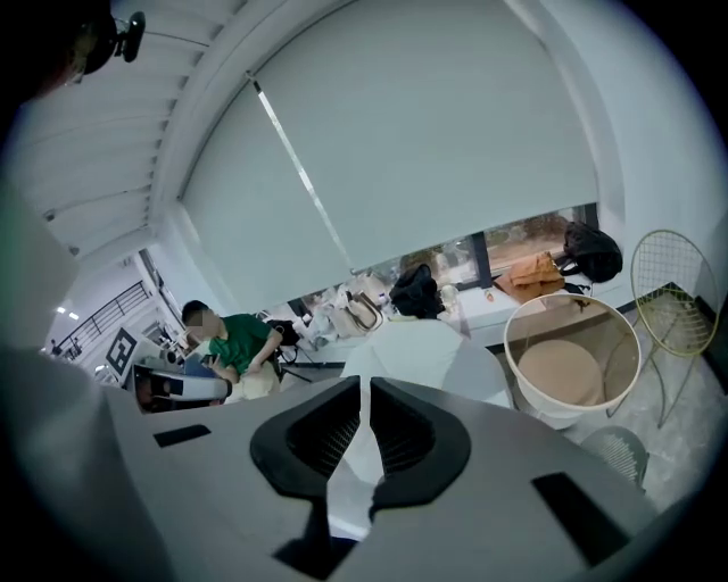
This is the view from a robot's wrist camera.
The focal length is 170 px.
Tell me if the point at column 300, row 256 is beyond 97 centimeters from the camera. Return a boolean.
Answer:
true
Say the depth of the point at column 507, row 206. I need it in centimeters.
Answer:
The depth is 72.1 centimeters.
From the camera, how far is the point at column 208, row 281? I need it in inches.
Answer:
I'd estimate 62.8 inches.
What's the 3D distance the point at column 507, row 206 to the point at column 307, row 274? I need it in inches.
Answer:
The distance is about 55.7 inches.
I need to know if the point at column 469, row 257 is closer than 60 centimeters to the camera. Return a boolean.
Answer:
false
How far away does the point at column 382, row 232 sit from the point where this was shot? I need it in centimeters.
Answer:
That's 100.9 centimeters.
